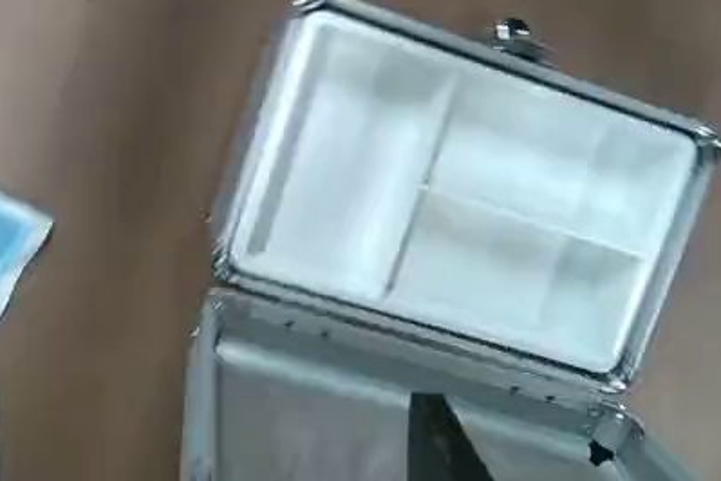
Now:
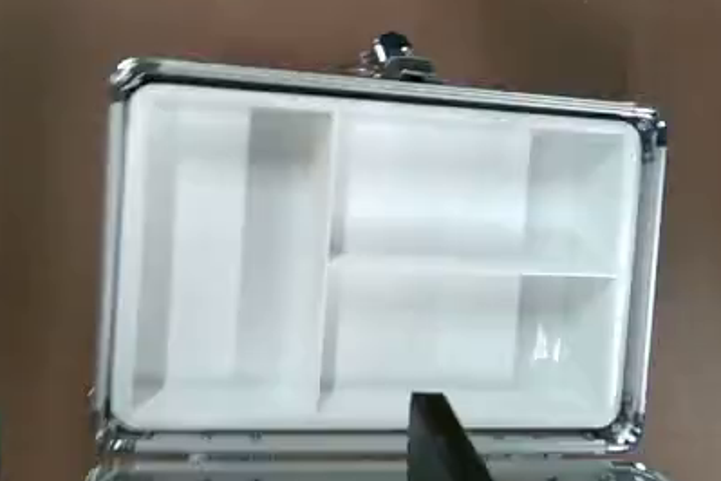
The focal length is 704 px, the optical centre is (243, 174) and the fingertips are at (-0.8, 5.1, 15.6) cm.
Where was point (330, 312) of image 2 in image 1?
[408, 228]
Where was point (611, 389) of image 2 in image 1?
[615, 344]
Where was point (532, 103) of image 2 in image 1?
[613, 101]
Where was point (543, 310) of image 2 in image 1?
[576, 269]
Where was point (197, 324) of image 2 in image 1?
[302, 210]
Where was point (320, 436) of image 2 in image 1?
[379, 315]
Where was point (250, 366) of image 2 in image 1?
[336, 251]
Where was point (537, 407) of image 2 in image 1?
[550, 342]
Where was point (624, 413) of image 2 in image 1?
[621, 365]
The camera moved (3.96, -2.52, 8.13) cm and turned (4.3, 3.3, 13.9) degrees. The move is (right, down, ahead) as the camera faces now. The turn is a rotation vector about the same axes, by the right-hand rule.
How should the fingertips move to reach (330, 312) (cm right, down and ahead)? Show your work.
Same point in image 1: (408, 228)
Lens distortion: small
Without the rotation = (408, 228) rotated by (-4.3, -3.3, -13.9) degrees = (381, 244)
Shift in y = 244 - 312 = -68 px
Pixels from centre = 244 - 174 = 70 px
Depth = (focal length × move down - pixels from centre × move ahead) / shift = (704 × (-2.52) - 70 × 8.13) / (-68) = (-1774.08 - 569.1) / (-68) = -2343.18 / (-68) = 34.5 cm
Right of the camera = (x - centre x) × depth / focal length = (330 - 243) × 34.5 / 704 = 4.3 cm
Down from the camera = (y - centre y) × depth / focal length = (312 - 174) × 34.5 / 704 = 6.8 cm
From the fingertips = (right, down, depth) - fingertips = (4.3, 6.8, 34.5) - (-0.8, 5.1, 15.6) = (5.1, 1.7, 18.9) cm
Is that point where the fingertips would close? no
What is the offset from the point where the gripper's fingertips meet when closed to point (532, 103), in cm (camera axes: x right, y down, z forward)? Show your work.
Same point in image 1: (613, 101)
Lens distortion: small, but the parallax is too slight for a reliable depth
Estimated depth ≈ 30.9 cm
Right of the camera = (x - centre x) × depth / focal length = (532 - 243) × 30.9 / 704 = 12.7 cm
Down from the camera = (y - centre y) × depth / focal length = (103 - 174) × 30.9 / 704 = -3.1 cm
From the fingertips = (right, down, depth) - fingertips = (12.7, -3.1, 30.9) - (-0.8, 5.1, 15.6) = (13.5, -8.2, 15.3) cm
Is that point where the fingertips would close? no
